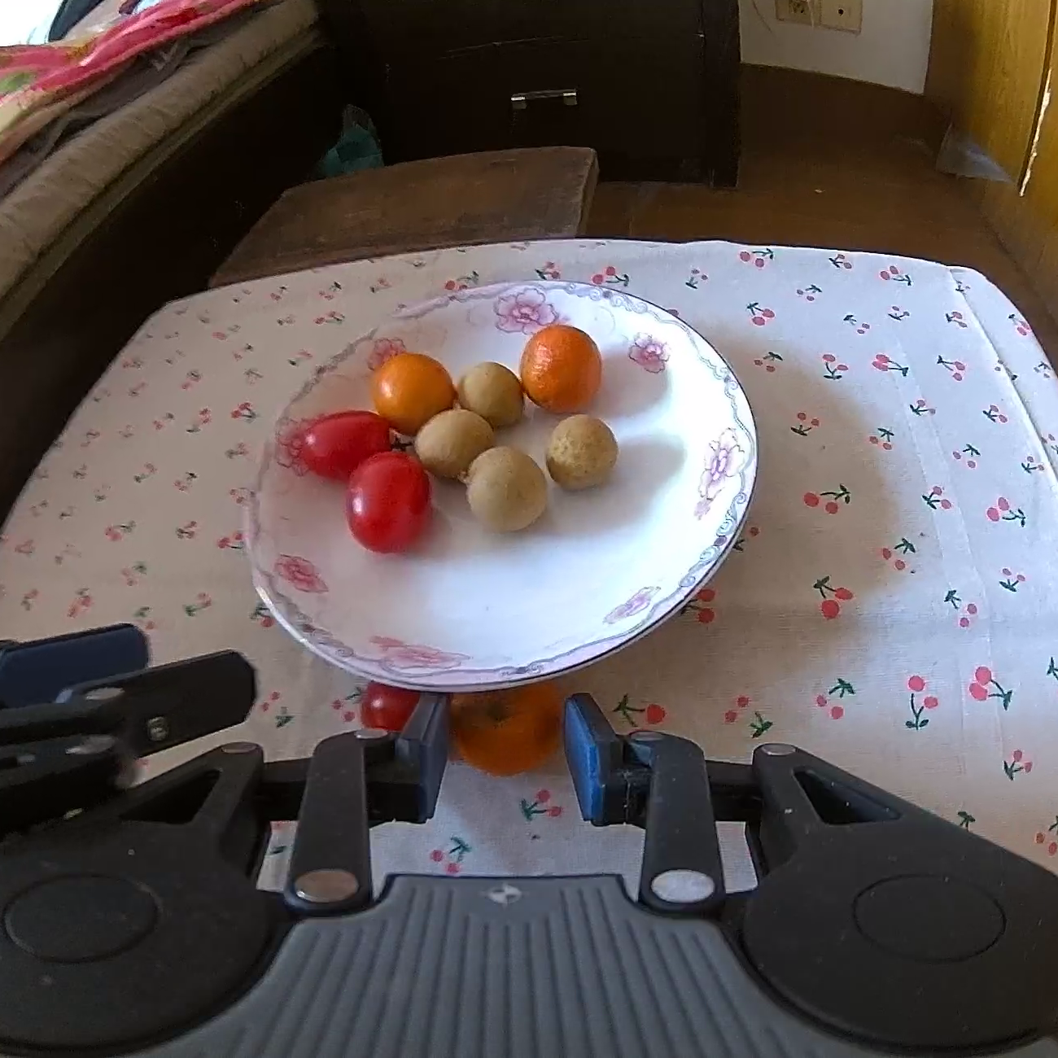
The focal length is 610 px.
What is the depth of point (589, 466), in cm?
20.5
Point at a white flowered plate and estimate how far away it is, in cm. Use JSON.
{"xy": [468, 611], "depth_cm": 20.3}
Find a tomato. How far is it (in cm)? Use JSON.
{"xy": [386, 501], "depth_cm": 20.4}
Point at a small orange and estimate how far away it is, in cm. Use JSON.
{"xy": [409, 387], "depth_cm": 22.7}
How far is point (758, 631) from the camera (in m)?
0.184
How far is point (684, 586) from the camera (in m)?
0.161
